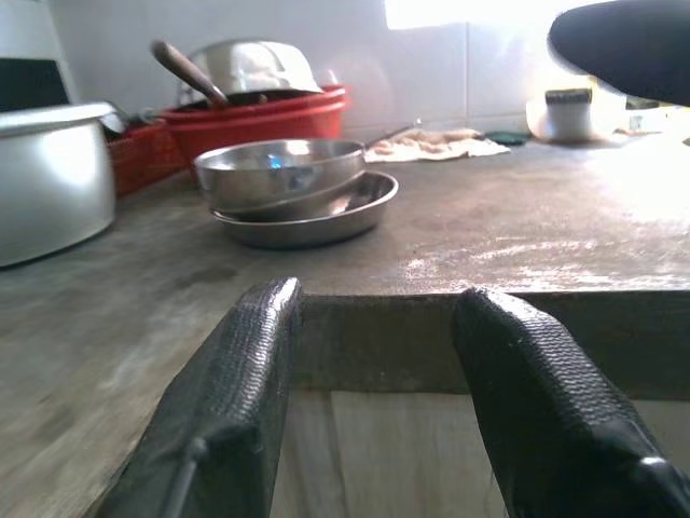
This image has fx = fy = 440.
**Using depth, how far is the spot at (410, 72) from the spot at (440, 171) in mm? Digits only.**
279

**How far does the spot at (356, 317) lie from the point of view of this shot in mm? Digits only.**
278

**Could you estimate how far the spot at (440, 171) is from the camera in mm? Digits only.**
572

**Between the spot at (405, 229) and the spot at (518, 63), how far is it in mm? Digits only.**
517

**Which one is closer up, the spot at (204, 81) or the spot at (518, 63)?**
spot at (204, 81)

